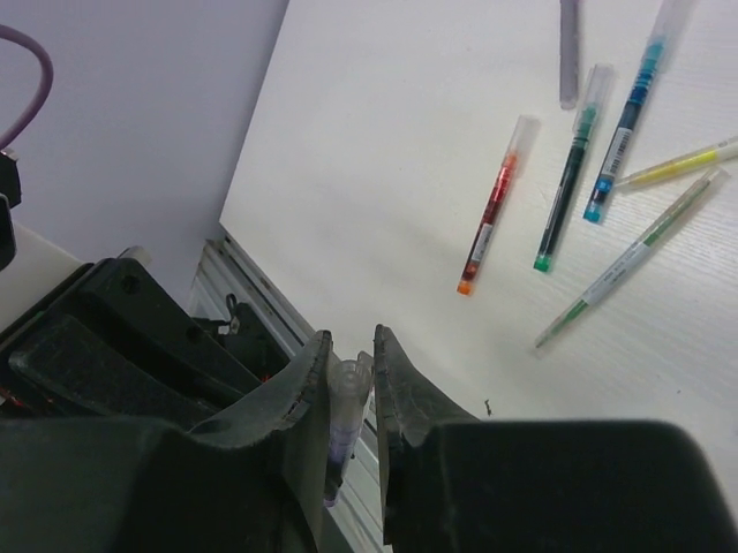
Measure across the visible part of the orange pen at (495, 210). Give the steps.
True size ≈ 14.2 cm
Opposite edges: (464, 294), (530, 117)
Size in the image = √((530 − 464)² + (294 − 117)²) = 189 px
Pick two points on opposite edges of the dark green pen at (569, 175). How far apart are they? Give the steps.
True size ≈ 14.2 cm
Opposite edges: (541, 269), (604, 64)
Size in the image = √((604 − 541)² + (269 − 64)²) = 214 px
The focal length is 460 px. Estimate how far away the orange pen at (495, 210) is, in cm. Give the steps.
Depth = focal length × true size / size in the image = 460 × 14.2 / 189 = 34.6 cm
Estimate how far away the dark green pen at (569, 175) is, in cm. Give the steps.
Depth = focal length × true size / size in the image = 460 × 14.2 / 214 = 30.5 cm
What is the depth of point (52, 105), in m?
0.58
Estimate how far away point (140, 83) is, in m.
0.62
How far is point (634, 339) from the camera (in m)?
0.27
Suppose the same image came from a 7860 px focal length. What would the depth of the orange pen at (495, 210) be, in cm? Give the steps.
Depth = focal length × true size / size in the image = 7860 × 14.2 / 189 = 590.5 cm
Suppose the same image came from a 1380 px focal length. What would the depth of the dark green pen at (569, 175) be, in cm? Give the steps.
Depth = focal length × true size / size in the image = 1380 × 14.2 / 214 = 91.6 cm
